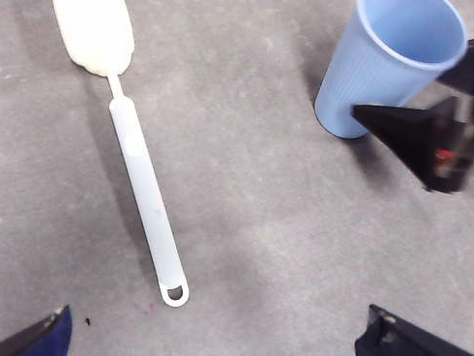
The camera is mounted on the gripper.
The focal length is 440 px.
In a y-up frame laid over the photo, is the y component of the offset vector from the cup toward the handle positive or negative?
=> Negative
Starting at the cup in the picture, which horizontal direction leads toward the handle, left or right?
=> Left
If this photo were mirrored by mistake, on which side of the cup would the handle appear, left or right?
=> Right
